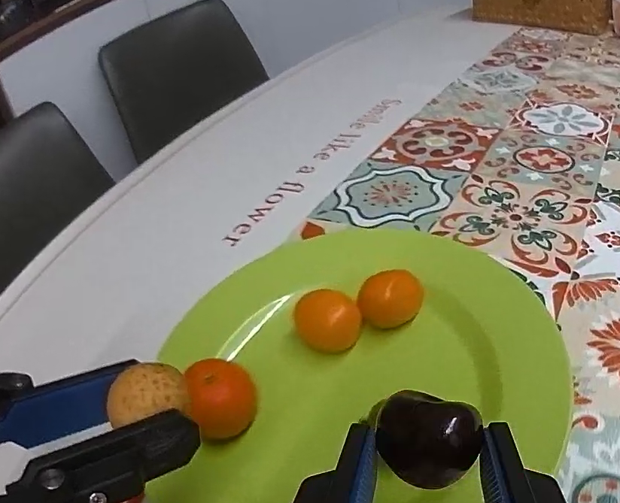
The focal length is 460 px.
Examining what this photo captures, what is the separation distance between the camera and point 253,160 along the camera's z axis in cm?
47.2

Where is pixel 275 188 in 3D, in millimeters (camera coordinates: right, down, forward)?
(-32, -56, 414)

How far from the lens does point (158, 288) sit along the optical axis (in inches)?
13.68

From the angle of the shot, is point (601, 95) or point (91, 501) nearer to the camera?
point (91, 501)

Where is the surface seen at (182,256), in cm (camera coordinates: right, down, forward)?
(-10.5, 0.2, 37.2)

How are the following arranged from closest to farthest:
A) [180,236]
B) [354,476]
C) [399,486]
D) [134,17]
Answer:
[354,476]
[399,486]
[180,236]
[134,17]

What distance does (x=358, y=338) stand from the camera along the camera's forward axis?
0.25 metres

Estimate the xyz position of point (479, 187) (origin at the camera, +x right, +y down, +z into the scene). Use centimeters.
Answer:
(12.8, -5.1, 33.9)

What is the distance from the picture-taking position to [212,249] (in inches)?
14.34

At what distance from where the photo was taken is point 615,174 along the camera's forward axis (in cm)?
31.6

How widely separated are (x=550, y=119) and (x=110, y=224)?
46.1 cm

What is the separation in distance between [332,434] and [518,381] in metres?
0.09

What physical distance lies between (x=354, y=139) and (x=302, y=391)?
0.948 feet

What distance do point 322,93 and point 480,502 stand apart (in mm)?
532

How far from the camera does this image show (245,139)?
1.716ft

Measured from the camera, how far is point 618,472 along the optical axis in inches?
5.97

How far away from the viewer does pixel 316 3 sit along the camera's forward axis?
1.39 m

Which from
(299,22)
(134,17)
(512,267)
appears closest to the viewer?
(512,267)

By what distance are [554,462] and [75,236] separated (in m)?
0.49

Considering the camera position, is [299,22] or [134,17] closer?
[134,17]

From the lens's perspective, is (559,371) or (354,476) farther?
(559,371)

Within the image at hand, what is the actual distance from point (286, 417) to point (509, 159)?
279 mm

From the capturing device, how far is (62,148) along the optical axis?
769 millimetres
